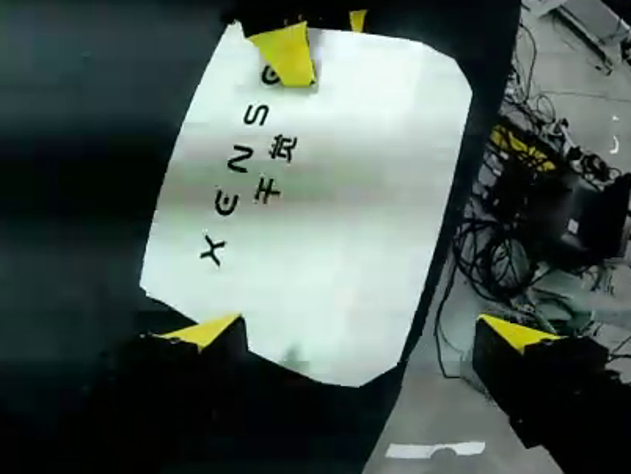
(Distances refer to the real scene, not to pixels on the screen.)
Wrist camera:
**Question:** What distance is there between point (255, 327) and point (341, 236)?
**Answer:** 0.067 m

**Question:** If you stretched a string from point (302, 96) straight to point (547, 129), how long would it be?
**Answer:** 1.375 m

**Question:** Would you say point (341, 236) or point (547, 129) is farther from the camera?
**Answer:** point (547, 129)

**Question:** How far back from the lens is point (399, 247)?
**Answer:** 0.161 m

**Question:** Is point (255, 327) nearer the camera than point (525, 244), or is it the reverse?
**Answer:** point (255, 327)

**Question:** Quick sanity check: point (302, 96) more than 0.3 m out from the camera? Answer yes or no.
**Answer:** no

